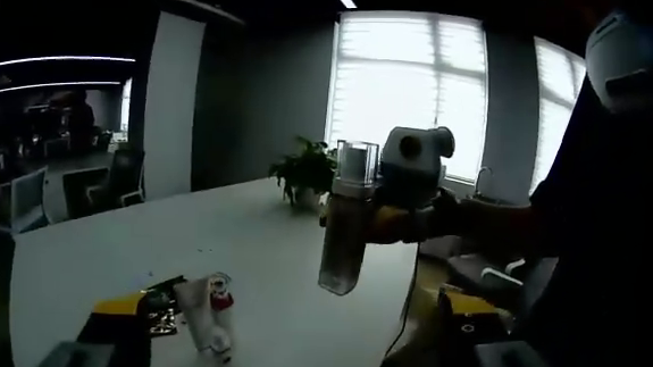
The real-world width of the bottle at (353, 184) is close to 3.2 cm.
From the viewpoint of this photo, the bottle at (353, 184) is 16.9 cm away.
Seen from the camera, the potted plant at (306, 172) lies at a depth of 115.3 cm.
